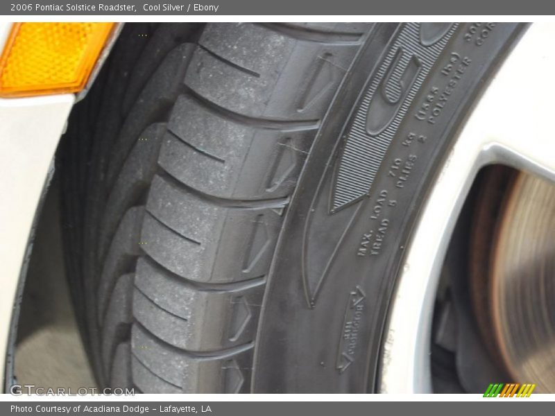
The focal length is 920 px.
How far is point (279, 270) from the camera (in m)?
0.47
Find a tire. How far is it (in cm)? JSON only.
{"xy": [255, 197], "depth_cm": 45.3}
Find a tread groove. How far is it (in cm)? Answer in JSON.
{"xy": [252, 120], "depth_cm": 43.8}
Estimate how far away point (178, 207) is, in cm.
45.7
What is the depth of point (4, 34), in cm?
38.9
